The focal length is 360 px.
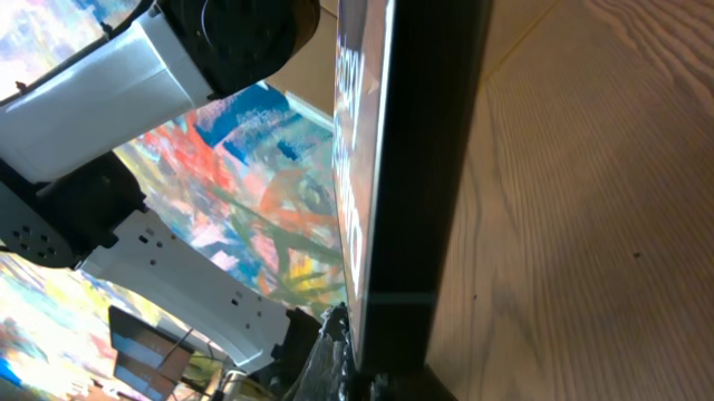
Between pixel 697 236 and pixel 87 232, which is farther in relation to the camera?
pixel 87 232

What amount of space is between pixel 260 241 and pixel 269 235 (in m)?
0.050

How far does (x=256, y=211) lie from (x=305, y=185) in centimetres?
21.4

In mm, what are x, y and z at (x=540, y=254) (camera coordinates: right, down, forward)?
(179, 54, 344)

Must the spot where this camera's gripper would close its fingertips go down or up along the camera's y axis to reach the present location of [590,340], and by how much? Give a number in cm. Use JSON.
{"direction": "down", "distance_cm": 6.7}

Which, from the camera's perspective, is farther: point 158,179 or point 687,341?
point 158,179

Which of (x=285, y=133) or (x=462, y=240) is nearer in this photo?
(x=462, y=240)

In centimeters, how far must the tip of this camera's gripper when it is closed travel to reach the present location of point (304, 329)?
33.3

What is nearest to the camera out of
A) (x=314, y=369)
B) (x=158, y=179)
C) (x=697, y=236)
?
(x=314, y=369)

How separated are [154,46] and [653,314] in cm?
34.0

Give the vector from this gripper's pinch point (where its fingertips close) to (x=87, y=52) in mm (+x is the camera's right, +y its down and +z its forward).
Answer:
(-156, -121, 116)

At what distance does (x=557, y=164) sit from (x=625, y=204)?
109 millimetres

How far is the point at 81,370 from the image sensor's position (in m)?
2.582

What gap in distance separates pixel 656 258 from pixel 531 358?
119 mm

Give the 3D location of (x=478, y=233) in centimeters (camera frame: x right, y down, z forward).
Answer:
(15.8, 4.4, 46.0)

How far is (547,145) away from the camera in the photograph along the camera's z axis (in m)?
0.425

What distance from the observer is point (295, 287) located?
1.358 m

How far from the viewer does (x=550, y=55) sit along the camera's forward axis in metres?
0.532

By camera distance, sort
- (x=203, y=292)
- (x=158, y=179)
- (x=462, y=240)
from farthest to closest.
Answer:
(x=158, y=179) > (x=462, y=240) > (x=203, y=292)

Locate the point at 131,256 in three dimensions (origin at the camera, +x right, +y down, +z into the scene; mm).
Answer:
(-196, 51, 317)

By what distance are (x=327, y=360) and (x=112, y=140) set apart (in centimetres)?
24.5

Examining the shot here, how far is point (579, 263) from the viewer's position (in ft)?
0.987

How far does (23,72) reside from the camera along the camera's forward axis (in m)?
1.015

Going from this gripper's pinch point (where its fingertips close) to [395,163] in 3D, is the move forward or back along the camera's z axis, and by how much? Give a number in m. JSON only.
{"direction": "back", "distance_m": 0.050}

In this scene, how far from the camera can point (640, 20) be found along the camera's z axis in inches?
15.42

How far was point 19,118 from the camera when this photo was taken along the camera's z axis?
0.235 m

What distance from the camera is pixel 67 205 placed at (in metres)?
0.288
